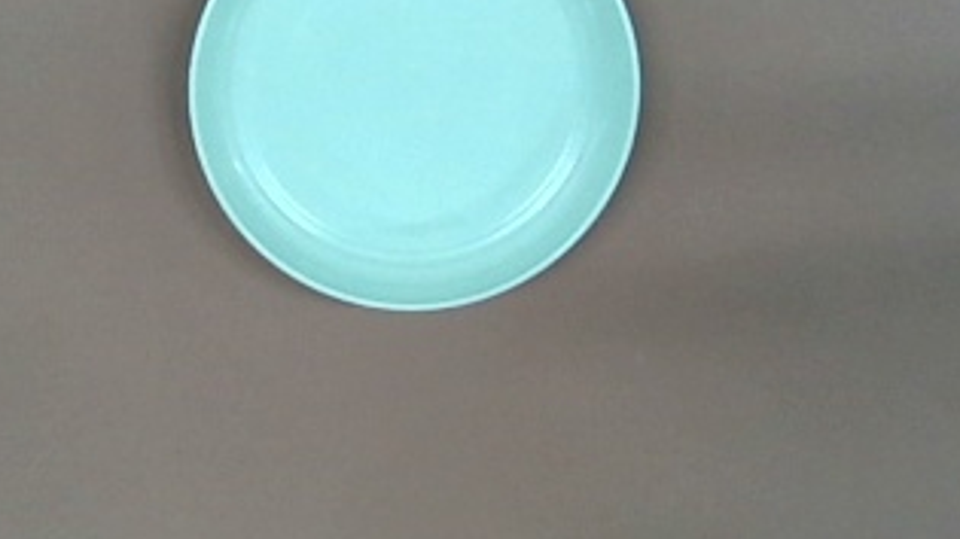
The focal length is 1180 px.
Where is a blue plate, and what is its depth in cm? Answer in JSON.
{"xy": [412, 53], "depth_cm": 53.5}
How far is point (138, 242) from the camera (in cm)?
56.2
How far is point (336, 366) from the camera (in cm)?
57.6
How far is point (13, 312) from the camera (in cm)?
57.2
